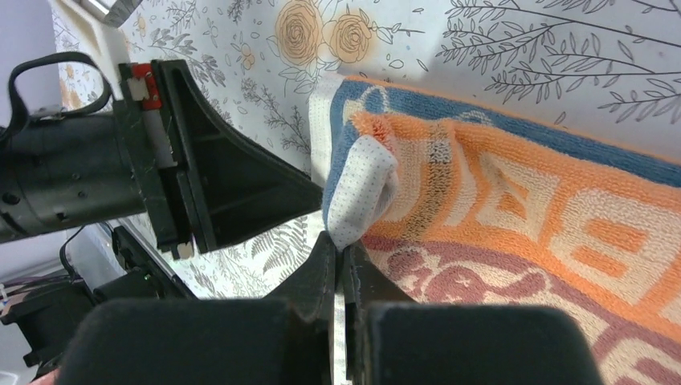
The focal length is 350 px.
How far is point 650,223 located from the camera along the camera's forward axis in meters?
0.13

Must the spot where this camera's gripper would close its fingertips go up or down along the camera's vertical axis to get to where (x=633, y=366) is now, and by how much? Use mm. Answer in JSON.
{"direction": "down", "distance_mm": 60}

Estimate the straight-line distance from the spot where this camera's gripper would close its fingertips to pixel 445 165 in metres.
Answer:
0.06

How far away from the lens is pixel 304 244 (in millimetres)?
280

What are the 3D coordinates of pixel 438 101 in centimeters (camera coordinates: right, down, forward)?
(4.5, -4.6, 16.7)

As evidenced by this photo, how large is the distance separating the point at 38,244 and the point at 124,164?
65.3 cm

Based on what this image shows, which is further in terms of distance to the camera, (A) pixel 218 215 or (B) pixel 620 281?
(A) pixel 218 215

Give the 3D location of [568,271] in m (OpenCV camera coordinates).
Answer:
(0.103, 0.034, 0.158)

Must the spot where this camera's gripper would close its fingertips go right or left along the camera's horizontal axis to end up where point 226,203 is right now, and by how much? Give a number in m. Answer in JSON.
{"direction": "left", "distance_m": 0.063}

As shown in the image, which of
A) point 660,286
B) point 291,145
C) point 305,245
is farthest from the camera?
point 305,245

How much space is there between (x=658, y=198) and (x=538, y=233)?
44 mm

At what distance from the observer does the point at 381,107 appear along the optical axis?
7.03 inches

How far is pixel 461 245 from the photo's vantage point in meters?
0.18

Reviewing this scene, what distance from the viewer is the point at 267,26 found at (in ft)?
0.77

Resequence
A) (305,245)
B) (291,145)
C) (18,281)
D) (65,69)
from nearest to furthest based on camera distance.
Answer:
1. (291,145)
2. (305,245)
3. (65,69)
4. (18,281)

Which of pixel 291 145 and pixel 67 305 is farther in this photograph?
pixel 67 305

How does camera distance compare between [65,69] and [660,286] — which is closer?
[660,286]

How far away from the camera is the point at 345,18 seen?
20.1cm

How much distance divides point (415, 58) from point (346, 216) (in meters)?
0.11

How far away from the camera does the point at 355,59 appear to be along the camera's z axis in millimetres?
205

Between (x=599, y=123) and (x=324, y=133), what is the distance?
134mm

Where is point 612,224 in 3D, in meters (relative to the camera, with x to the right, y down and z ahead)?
(0.108, 0.011, 0.139)

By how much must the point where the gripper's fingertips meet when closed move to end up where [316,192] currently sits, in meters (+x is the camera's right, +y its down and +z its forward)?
(-0.016, -0.020, 0.066)

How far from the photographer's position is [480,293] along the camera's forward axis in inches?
7.20

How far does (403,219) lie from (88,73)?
45.2cm

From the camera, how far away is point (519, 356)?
0.102 feet

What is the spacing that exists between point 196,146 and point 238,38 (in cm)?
12.0
